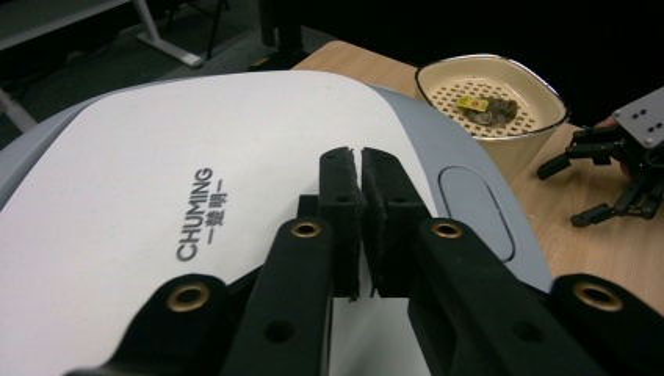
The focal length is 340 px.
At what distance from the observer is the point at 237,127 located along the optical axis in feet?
0.454

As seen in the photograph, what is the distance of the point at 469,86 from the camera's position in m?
0.411

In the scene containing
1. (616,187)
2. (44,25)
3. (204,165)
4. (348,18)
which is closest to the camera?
(204,165)

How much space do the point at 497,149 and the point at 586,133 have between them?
178mm

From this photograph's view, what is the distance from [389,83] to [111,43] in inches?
81.77

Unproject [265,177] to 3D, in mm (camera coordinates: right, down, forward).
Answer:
(-22, -3, 116)

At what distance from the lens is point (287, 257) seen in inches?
2.65

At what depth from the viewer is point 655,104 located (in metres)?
0.338

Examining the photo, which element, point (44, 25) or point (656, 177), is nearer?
point (656, 177)

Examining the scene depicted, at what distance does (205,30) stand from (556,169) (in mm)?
2178

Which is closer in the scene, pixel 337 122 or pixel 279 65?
pixel 337 122

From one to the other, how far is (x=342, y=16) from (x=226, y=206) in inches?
52.40

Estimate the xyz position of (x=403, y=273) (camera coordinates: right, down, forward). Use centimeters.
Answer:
(1.8, 2.2, 8.6)

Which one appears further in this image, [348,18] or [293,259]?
[348,18]

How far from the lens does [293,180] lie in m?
0.115

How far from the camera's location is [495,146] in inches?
12.87

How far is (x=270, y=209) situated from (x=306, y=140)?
37 millimetres

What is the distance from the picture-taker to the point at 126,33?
6.745ft

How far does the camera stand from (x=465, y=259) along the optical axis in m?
0.066

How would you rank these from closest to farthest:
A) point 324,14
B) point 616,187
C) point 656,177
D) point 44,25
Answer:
point 656,177 < point 616,187 < point 324,14 < point 44,25

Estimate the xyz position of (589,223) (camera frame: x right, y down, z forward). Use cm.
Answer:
(30.3, 4.2, 39.3)

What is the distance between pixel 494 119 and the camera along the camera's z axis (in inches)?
14.47

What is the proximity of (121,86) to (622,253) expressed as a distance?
2009mm
